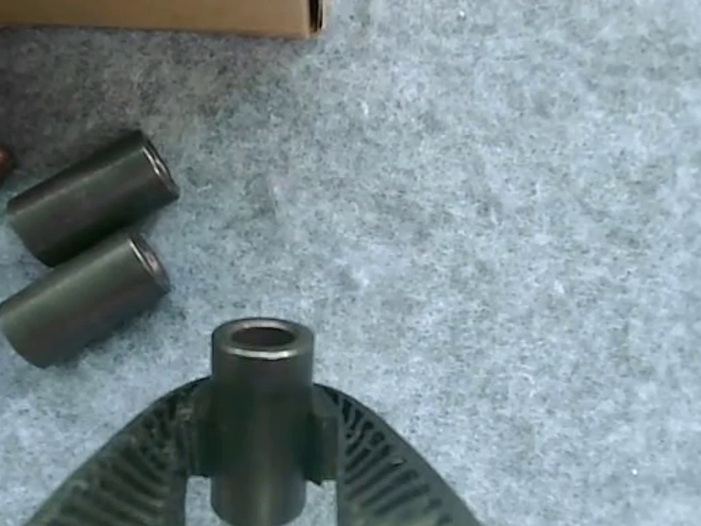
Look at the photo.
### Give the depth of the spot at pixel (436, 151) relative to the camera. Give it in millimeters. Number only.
151

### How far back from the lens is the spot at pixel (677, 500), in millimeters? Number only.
140

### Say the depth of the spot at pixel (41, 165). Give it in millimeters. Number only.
150

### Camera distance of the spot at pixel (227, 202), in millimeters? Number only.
149

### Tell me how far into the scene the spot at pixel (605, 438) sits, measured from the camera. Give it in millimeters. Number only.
142

